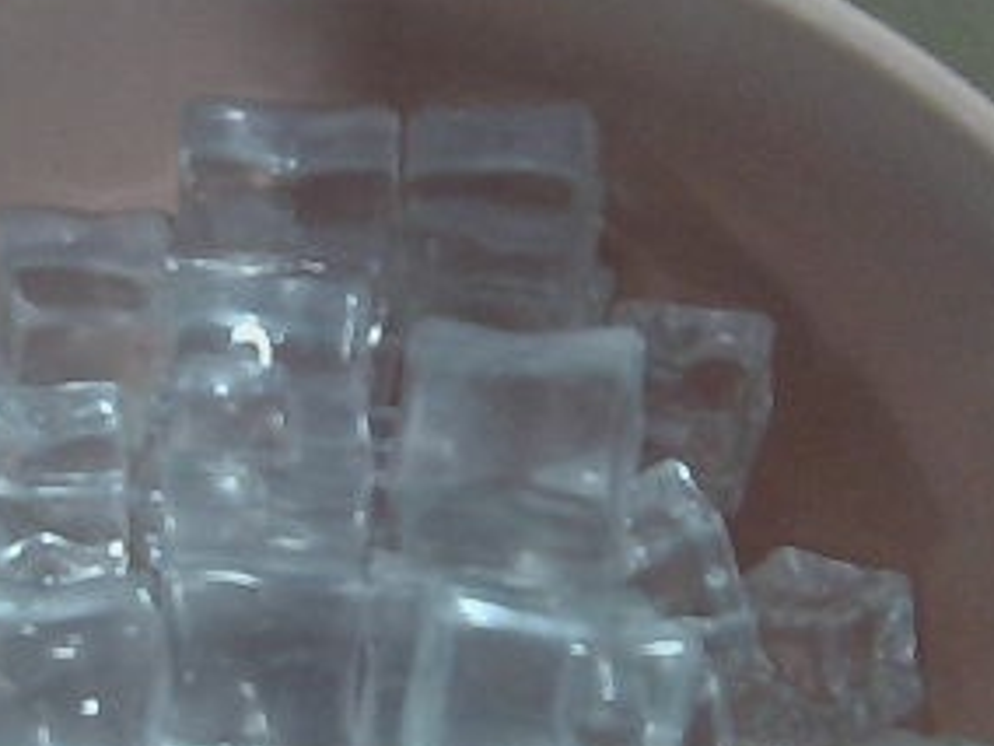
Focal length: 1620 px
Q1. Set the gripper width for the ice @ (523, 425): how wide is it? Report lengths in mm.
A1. 25 mm

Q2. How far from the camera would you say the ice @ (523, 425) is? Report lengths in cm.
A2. 17.1 cm

